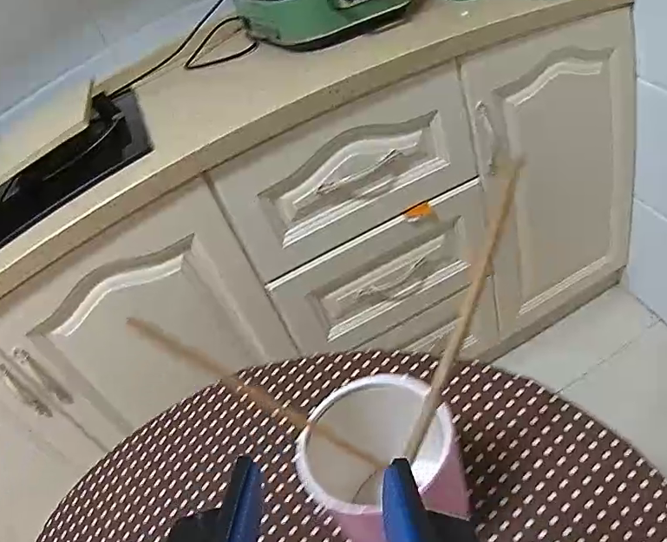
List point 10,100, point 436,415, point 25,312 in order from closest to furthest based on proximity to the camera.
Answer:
1. point 436,415
2. point 25,312
3. point 10,100

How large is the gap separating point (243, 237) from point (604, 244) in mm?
835

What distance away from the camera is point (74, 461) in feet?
2.80

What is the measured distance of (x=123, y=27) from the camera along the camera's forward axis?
101.8 centimetres

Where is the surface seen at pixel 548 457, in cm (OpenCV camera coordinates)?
(14.6, 12.1, 32.3)

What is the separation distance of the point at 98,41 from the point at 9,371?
0.72 meters

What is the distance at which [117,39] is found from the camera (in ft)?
3.37

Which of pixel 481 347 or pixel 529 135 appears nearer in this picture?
pixel 529 135

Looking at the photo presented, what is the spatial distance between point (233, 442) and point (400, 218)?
53.2 cm

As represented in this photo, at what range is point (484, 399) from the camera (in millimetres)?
374

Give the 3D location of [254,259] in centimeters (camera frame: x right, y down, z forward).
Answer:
(-11.7, -1.8, 79.2)

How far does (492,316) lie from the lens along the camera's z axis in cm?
109.8

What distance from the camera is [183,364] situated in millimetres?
843

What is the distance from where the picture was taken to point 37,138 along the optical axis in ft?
2.44

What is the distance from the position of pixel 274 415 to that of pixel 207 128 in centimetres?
43.8

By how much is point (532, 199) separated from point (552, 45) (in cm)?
29.6

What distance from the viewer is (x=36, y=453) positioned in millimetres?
807

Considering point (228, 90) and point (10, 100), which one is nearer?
point (228, 90)

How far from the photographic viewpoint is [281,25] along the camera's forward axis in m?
0.79

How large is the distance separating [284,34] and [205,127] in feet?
0.74

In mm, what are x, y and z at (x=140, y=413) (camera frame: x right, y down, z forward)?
(-334, 239, 858)

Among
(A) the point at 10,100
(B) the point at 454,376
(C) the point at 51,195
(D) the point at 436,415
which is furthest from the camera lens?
(A) the point at 10,100

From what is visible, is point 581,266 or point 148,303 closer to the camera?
point 148,303
